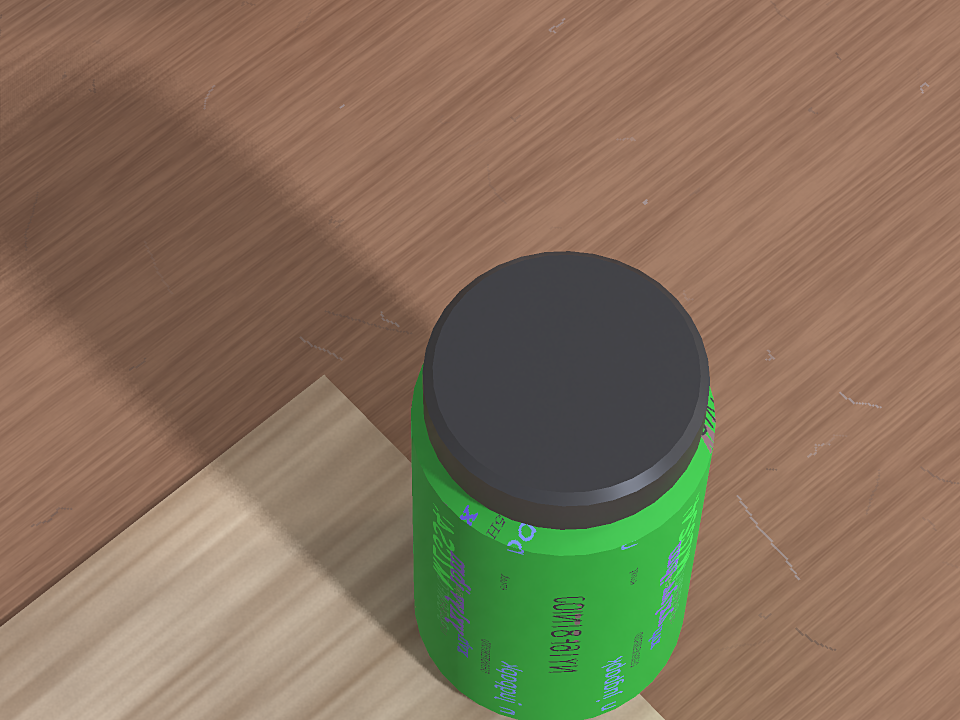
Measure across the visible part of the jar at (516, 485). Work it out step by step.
True span ≈ 6.1 cm
Opposite edges: (412, 485), (706, 485)
Apparent span = 706 - 412 = 294 px
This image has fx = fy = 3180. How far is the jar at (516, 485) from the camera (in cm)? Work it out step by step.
Distance = focal length × true span / apparent span = 3180 × 6.1 / 294 = 66.0 cm
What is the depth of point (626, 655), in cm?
69.4
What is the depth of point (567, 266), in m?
0.645
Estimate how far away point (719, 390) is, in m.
0.767
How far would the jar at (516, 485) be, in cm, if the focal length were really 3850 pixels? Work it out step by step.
Distance = focal length × true span / apparent span = 3850 × 6.1 / 294 = 79.9 cm
